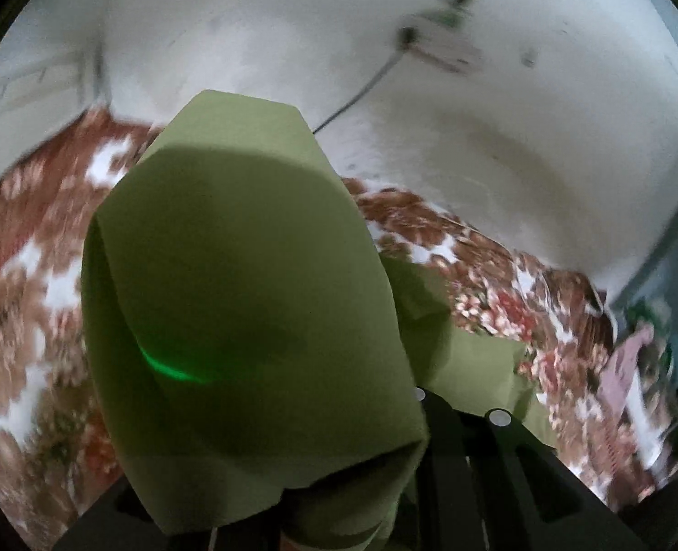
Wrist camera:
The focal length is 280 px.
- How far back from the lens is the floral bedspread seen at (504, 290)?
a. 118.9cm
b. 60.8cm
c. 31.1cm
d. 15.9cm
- b.
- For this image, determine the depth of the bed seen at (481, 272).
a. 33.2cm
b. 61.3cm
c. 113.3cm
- b.
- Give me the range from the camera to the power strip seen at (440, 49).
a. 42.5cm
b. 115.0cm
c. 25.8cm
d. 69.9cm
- a.
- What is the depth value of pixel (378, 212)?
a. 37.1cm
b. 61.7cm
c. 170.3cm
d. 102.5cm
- b.
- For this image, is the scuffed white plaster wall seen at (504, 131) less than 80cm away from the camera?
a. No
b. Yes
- b.
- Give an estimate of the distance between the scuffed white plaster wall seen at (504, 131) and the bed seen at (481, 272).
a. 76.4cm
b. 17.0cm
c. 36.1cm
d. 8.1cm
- c.
